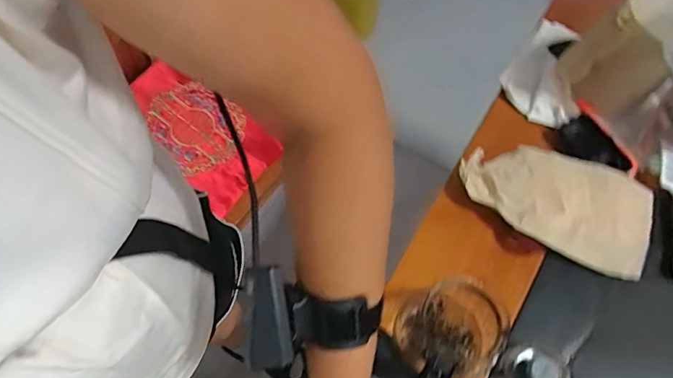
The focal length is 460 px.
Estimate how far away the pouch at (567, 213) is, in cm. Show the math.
Endpoints: (458, 169), (651, 233)
True size ≈ 28.1 cm
Apparent size = sqrt((651 - 458)^2 + (233 - 169)^2) = 203 px
Distance from the camera = focal length * true size / apparent size = 460 * 28.1 / 203 = 63.7 cm
